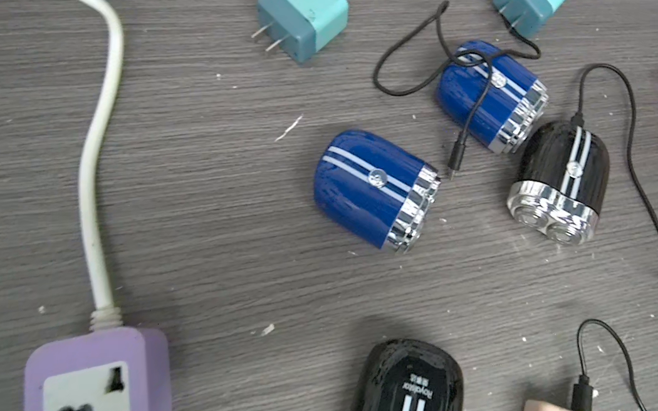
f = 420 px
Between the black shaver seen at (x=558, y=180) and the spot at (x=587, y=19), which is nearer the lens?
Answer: The black shaver seen at (x=558, y=180)
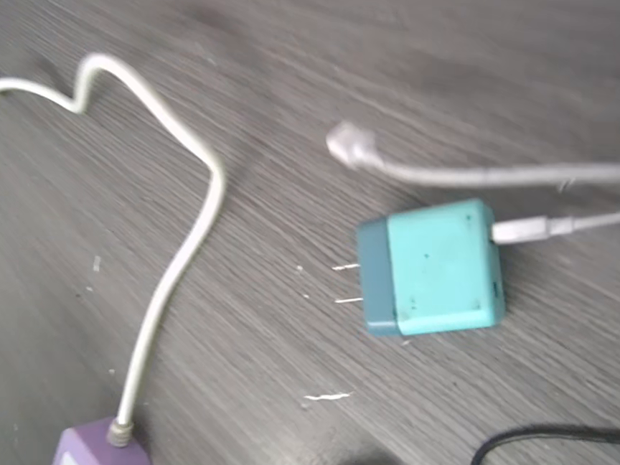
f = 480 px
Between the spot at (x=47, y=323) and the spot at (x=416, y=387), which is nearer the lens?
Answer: The spot at (x=416, y=387)
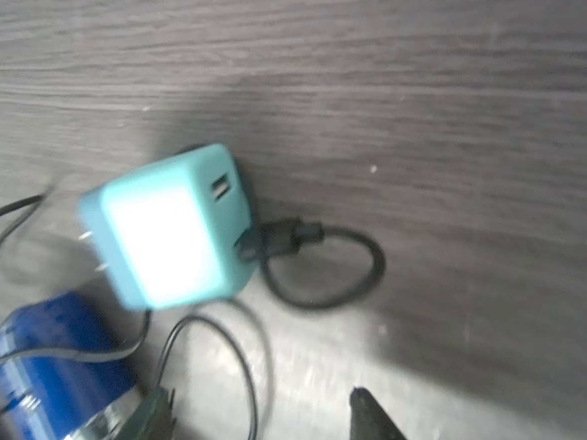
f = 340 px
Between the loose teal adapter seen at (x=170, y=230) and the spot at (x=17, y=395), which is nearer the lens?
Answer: The loose teal adapter seen at (x=170, y=230)
